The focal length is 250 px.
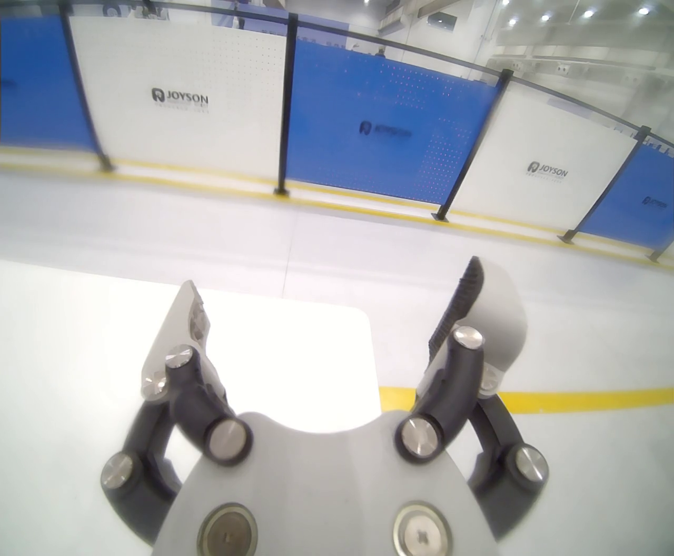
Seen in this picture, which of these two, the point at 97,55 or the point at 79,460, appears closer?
the point at 79,460

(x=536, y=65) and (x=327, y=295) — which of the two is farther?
(x=536, y=65)

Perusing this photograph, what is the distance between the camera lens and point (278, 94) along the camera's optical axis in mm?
1698

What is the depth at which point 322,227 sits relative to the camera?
1.797m

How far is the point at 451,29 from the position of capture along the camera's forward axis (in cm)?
150.5

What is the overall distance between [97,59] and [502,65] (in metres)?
2.758

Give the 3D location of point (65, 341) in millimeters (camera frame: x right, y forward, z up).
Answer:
(-396, 355, -108)

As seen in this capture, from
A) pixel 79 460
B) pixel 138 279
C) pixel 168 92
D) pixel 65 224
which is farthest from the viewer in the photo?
pixel 168 92

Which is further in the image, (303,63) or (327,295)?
(303,63)

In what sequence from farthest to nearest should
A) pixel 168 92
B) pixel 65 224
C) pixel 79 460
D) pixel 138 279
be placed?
pixel 168 92 > pixel 65 224 > pixel 138 279 > pixel 79 460

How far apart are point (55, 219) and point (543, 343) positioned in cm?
301.3

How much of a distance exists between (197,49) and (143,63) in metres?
0.398

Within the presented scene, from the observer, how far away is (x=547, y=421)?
1062 mm

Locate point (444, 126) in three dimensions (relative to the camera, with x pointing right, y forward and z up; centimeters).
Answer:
(84.4, 182.1, 105.6)

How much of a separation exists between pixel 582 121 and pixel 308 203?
222.6cm

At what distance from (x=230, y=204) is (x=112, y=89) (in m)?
1.151

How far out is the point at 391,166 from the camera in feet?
6.601

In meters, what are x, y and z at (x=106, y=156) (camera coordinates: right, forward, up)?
(-1.838, 1.976, 0.927)

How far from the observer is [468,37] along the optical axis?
5.018 feet

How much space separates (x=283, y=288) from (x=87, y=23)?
213.3cm

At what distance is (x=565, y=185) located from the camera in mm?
2115

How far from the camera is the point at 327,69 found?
5.275 feet

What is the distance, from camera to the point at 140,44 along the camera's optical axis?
1.501m
